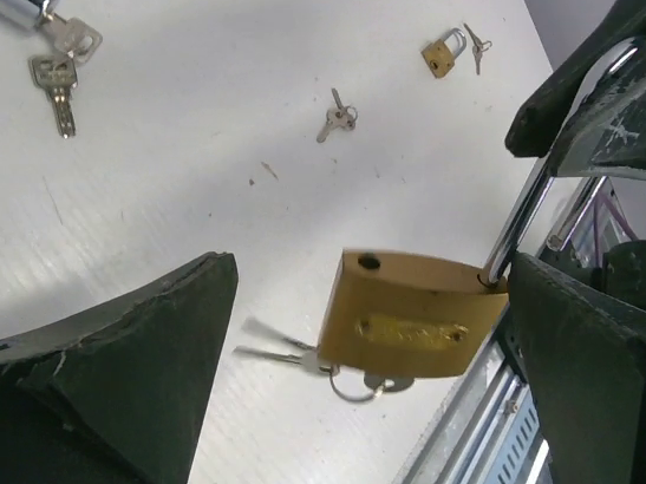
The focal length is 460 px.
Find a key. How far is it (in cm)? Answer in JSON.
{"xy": [54, 74], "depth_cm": 22.5}
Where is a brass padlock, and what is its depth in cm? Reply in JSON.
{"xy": [406, 314], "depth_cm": 14.7}
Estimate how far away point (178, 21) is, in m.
0.277
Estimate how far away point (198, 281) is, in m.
0.121
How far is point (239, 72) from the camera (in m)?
0.300
